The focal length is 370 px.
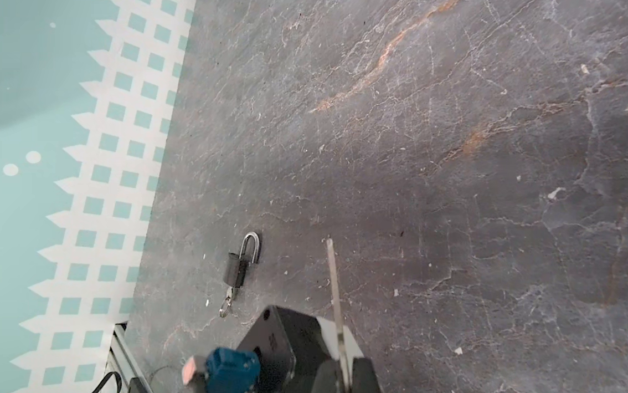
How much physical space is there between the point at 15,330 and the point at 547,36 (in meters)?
0.897

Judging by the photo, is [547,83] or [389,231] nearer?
[547,83]

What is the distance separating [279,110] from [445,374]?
0.982 ft

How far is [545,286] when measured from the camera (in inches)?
6.81

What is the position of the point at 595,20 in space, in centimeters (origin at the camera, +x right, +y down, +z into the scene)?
(14.2, -8.3, 17.0)

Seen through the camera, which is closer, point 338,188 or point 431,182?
point 431,182

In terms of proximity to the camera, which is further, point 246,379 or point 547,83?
point 547,83

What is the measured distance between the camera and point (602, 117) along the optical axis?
16.2cm

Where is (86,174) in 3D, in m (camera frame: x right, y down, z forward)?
(-0.438, -0.042, 0.768)

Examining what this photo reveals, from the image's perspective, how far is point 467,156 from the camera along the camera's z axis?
0.713 ft

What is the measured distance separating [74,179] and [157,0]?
1.269ft

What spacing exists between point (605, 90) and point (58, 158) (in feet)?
2.763

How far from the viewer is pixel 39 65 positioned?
714mm

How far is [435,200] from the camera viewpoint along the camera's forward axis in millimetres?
232

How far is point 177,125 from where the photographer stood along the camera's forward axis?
0.722 meters

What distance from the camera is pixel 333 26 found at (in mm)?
355

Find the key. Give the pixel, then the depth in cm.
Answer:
(227, 304), 43.3 cm

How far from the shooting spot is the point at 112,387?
727mm
